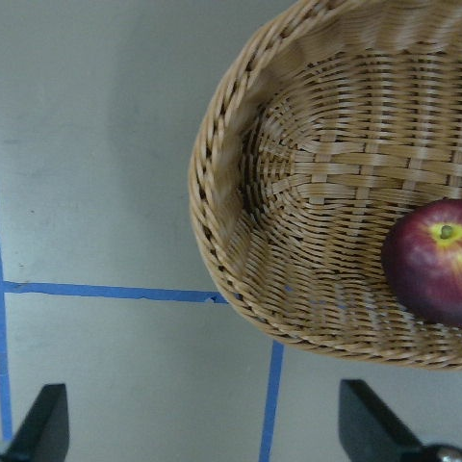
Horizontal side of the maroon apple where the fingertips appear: left
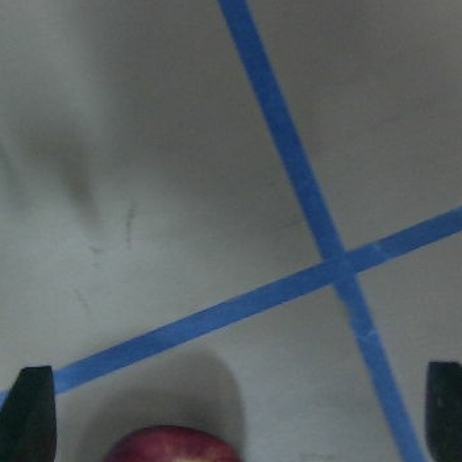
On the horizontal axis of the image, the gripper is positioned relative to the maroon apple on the right.
